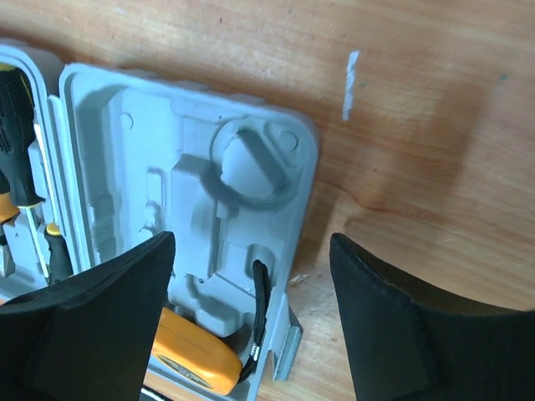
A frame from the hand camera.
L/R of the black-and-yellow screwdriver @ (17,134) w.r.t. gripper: left
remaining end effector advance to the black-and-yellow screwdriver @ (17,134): 5.6 centimeters
